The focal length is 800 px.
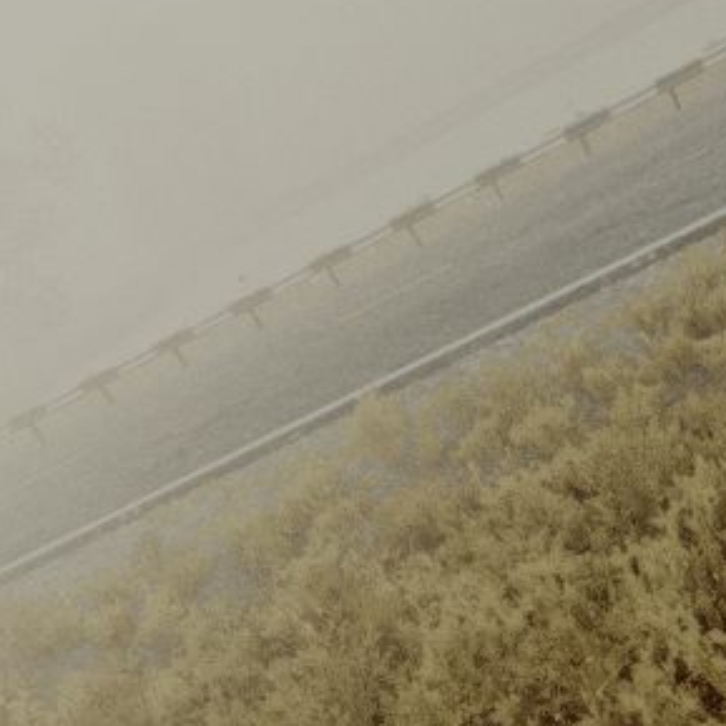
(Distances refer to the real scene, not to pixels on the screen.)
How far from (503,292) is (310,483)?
4.16m

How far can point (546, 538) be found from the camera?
5646 millimetres

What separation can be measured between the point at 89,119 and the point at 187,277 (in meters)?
20.0

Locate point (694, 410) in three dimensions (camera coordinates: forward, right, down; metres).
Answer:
(5.80, 2.48, 0.35)

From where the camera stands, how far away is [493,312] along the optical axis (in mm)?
10228

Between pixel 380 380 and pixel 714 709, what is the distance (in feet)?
21.9

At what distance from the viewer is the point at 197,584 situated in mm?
8303

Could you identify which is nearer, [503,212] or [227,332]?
[503,212]

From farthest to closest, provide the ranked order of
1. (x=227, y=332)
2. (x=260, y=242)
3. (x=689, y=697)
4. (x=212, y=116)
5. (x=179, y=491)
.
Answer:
(x=212, y=116) → (x=260, y=242) → (x=227, y=332) → (x=179, y=491) → (x=689, y=697)

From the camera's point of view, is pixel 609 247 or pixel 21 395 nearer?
pixel 609 247

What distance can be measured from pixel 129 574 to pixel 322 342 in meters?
5.19

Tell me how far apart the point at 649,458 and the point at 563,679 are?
6.71ft

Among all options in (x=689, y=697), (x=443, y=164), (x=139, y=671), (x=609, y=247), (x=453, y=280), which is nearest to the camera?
(x=689, y=697)

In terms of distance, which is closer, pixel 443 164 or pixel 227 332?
pixel 227 332

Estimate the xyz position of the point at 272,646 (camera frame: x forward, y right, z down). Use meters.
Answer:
(6.35, -0.66, 2.15)

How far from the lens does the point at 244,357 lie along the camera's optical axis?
1546 cm

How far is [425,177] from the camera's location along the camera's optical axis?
114 ft

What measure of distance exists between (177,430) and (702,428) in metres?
9.22

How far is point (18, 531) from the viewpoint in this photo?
42.6ft

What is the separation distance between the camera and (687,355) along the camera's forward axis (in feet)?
22.0

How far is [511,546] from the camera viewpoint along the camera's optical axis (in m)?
5.33
